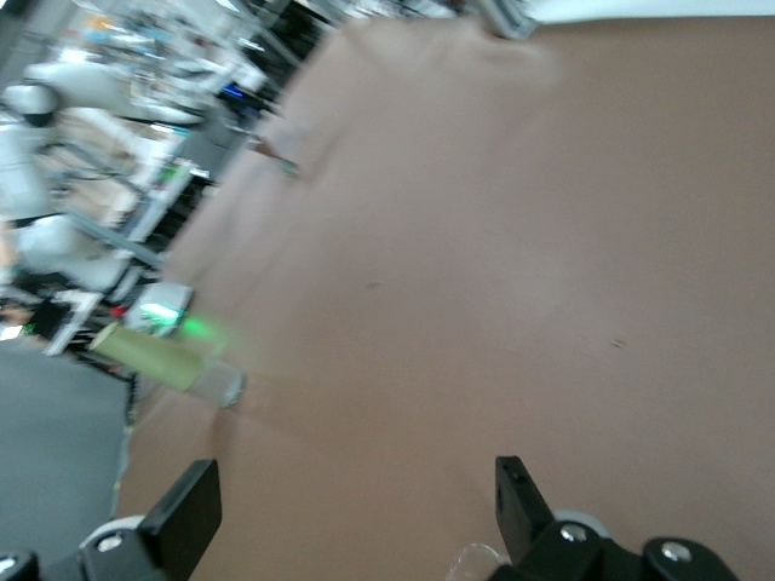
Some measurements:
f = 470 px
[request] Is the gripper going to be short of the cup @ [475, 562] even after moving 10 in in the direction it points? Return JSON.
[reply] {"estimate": false}
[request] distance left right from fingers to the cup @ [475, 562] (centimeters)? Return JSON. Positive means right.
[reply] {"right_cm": 8.2}
